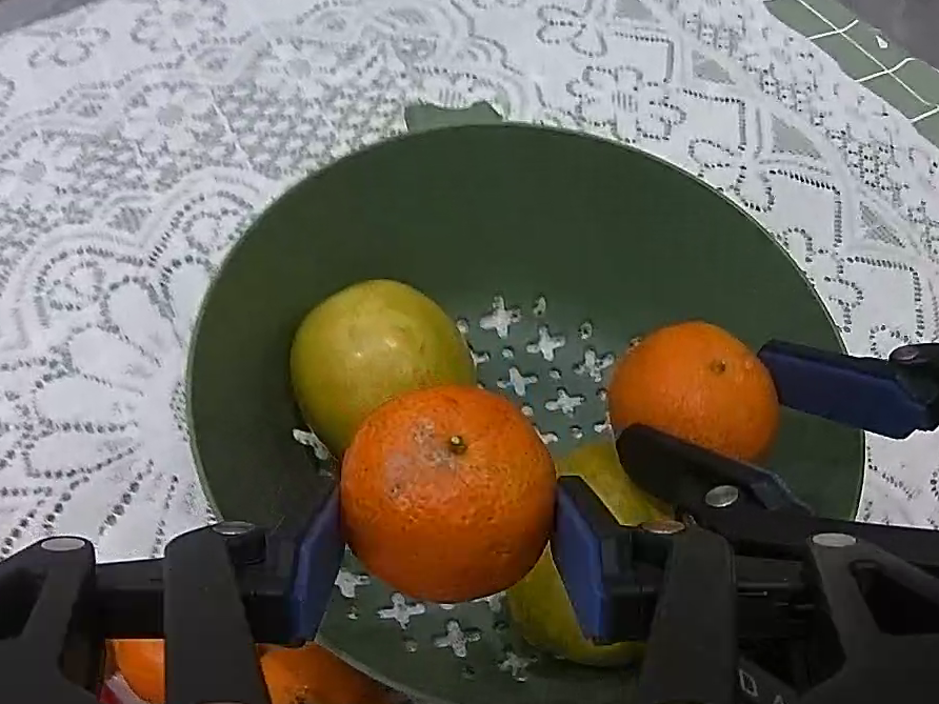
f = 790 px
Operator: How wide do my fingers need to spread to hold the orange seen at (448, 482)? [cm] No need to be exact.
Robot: about 4 centimetres
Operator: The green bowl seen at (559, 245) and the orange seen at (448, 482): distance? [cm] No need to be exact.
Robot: about 18 centimetres
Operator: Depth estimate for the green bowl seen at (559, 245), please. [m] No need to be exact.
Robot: about 0.29 metres
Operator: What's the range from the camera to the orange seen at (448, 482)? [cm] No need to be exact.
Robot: about 13 centimetres
